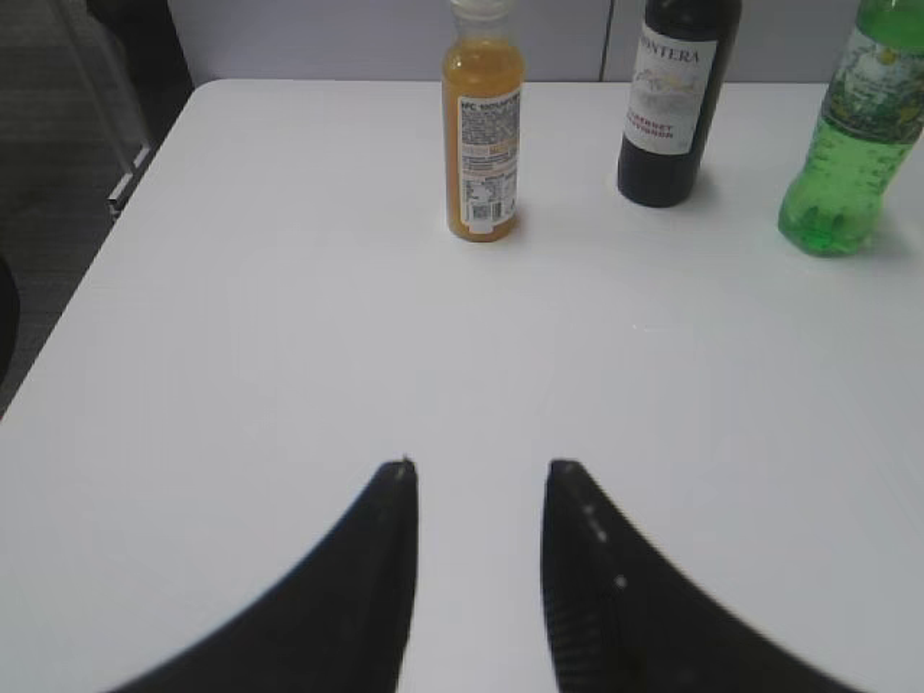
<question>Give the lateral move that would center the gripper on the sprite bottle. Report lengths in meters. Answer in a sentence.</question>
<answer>Compared with the fingertips, the sprite bottle sits off to the side by 0.226m to the right.</answer>
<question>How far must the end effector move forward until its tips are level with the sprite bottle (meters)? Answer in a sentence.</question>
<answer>Moving straight along its axis, the tool tip reaches the level of the sprite bottle after 0.322m.</answer>
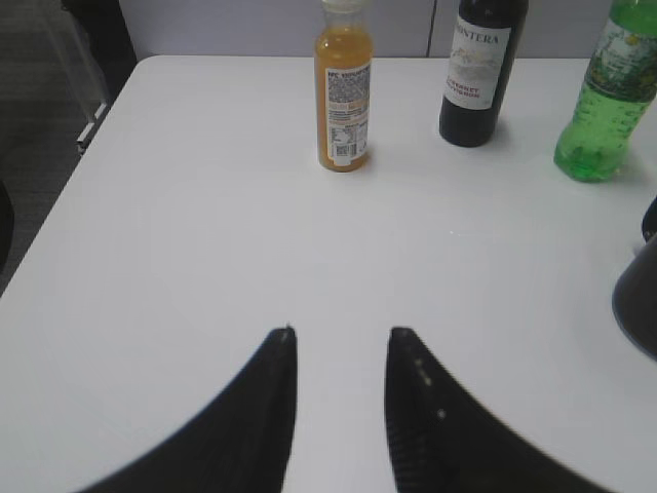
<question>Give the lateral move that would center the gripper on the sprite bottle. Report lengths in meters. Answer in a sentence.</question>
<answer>Compared with the fingertips, the sprite bottle sits off to the side by 0.227m to the right.</answer>
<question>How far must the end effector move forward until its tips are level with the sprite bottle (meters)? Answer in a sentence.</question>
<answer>Moving straight along its axis, the tool tip reaches the level of the sprite bottle after 0.322m.</answer>
